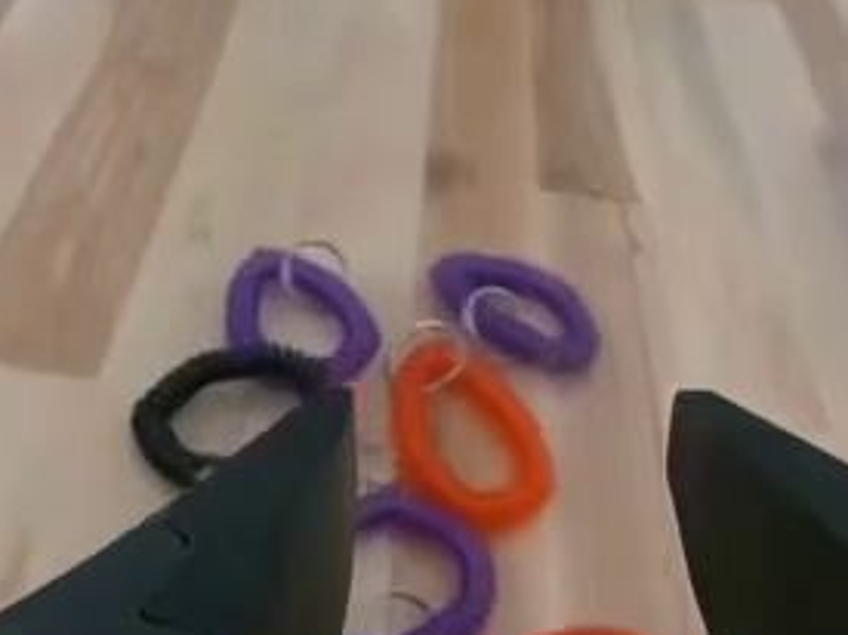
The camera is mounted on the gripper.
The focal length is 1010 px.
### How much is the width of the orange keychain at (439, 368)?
5.7 centimetres

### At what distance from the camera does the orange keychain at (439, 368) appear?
30.1 centimetres

